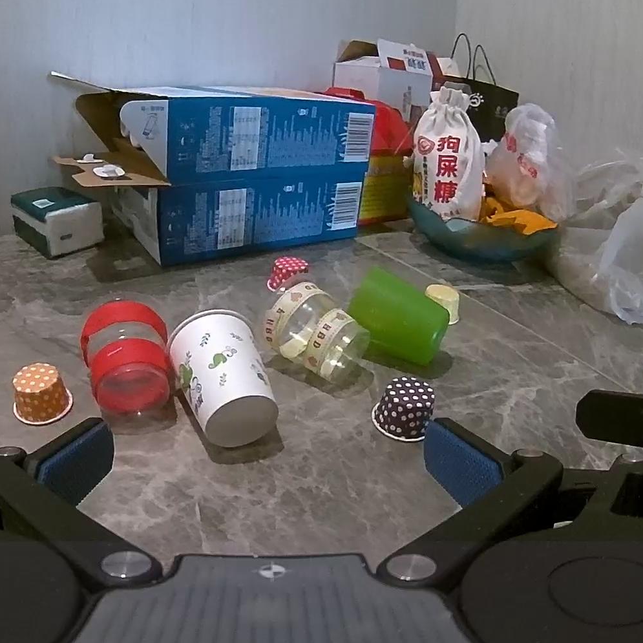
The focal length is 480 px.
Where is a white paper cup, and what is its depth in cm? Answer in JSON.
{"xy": [215, 359], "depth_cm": 32.1}
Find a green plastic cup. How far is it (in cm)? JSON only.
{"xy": [405, 324], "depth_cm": 40.4}
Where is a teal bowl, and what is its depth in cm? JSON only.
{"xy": [466, 240], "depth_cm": 61.1}
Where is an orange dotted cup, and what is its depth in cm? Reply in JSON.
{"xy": [42, 400], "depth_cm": 32.5}
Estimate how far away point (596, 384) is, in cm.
40.7
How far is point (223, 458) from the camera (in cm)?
31.8
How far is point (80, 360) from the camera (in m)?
0.405
